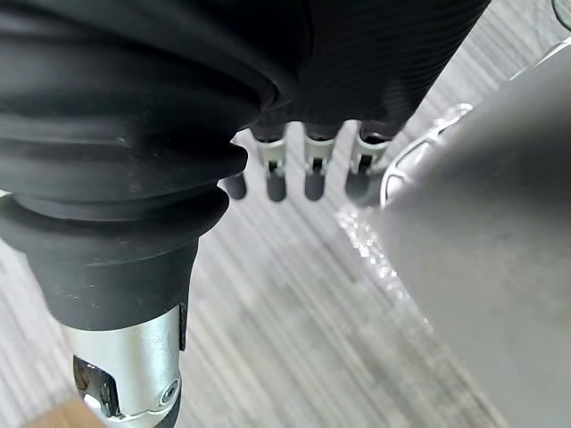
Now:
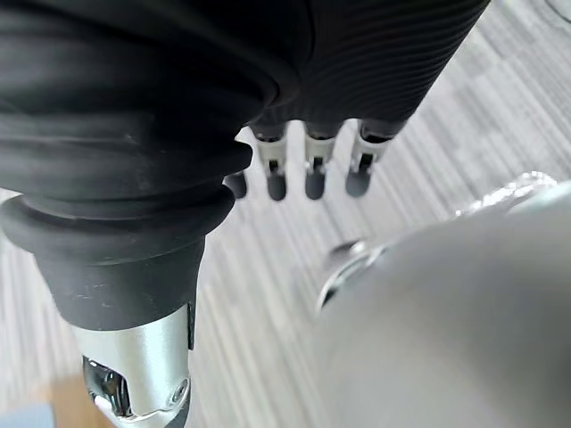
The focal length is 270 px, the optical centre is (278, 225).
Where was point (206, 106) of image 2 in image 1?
on the gripper
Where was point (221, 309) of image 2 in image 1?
[198, 301]
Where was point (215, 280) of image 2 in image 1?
hidden
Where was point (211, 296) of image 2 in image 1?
hidden
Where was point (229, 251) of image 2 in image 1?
hidden
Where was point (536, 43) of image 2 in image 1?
out of view
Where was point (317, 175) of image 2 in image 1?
on the gripper
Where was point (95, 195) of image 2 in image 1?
on the gripper
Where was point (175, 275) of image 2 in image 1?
on the gripper
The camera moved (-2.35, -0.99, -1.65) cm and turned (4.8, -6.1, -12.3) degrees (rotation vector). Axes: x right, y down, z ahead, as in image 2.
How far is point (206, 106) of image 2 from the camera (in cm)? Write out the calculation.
In image 1: it moves with the camera, so can't triangulate
Depth ≈ 5.6 cm
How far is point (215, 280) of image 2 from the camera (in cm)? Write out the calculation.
In image 1: hidden, so can't triangulate
Depth ≈ 73.6 cm
